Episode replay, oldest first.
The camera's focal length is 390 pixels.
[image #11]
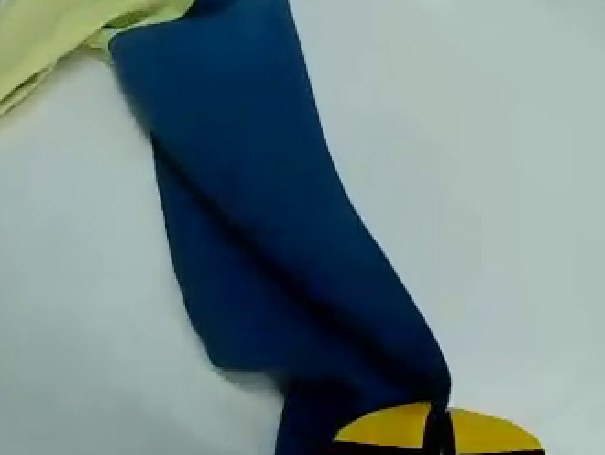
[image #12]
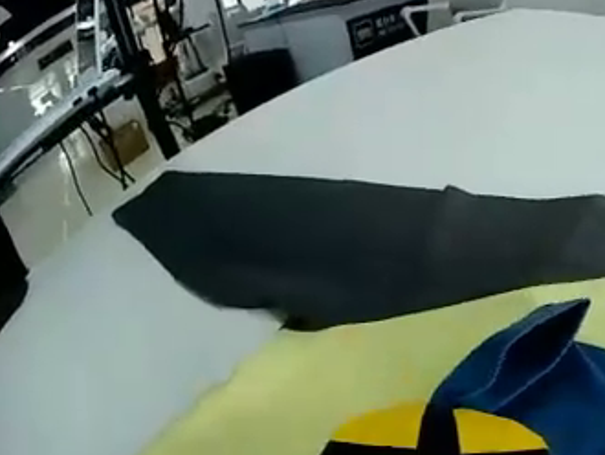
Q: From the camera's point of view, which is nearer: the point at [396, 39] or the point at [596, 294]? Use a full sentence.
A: For the point at [396, 39] versus the point at [596, 294], closer to the camera is the point at [596, 294].
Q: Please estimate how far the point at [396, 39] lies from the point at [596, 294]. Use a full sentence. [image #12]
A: The 3D distance between the point at [396, 39] and the point at [596, 294] comes to 85.4in.
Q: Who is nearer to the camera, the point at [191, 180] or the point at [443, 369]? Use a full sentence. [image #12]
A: Checking the point at [191, 180] against the point at [443, 369], the one with less depth is the point at [443, 369].
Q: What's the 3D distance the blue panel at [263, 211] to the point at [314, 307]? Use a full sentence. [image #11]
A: The distance separating the blue panel at [263, 211] and the point at [314, 307] is roughly 1.6in.
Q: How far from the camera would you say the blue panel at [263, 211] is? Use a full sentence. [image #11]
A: The blue panel at [263, 211] lies at roughly 5.9in from the camera.
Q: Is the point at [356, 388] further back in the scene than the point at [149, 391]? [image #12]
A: no
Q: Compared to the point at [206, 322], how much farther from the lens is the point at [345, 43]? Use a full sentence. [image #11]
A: The offset in depth of the point at [345, 43] relative to the point at [206, 322] is 3.5in.
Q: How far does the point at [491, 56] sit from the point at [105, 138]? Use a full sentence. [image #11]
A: distance from the point at [105, 138] to the point at [491, 56] is roughly 10.2in
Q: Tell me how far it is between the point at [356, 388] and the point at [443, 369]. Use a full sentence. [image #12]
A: The point at [356, 388] and the point at [443, 369] sit about 1.4in from each other.
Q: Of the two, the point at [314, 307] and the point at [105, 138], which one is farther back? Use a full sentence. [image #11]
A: Looking at the point at [314, 307] and the point at [105, 138], the one further back is the point at [105, 138].
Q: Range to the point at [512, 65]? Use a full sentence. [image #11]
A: The depth of the point at [512, 65] is 9.3in.
